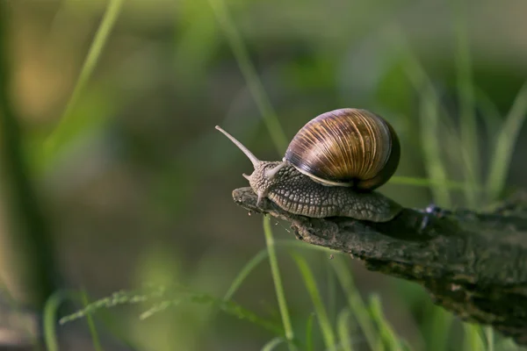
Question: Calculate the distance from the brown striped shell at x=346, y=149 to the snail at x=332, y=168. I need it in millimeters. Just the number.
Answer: 7

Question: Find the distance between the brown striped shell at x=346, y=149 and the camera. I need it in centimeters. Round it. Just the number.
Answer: 23

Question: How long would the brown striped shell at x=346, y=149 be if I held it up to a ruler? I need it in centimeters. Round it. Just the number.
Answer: 4

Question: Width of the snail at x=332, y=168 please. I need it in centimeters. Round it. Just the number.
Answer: 3

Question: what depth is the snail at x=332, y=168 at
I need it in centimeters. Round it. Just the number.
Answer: 23

